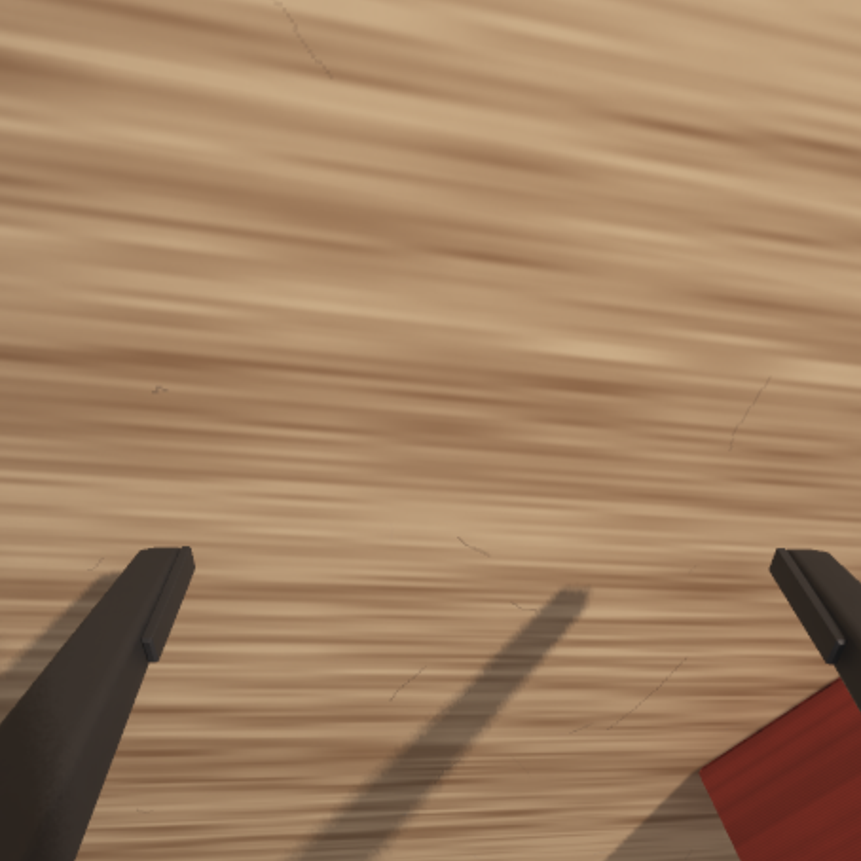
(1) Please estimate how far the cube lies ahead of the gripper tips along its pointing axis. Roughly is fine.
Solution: Approx. 1 cm.
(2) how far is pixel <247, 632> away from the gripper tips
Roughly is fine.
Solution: It's 6 cm.
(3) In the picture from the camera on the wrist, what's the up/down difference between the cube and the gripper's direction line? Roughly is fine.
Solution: 9 cm down in the tool frame.
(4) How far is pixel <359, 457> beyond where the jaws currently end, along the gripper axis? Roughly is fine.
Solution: Roughly 2 cm ahead of the tips.
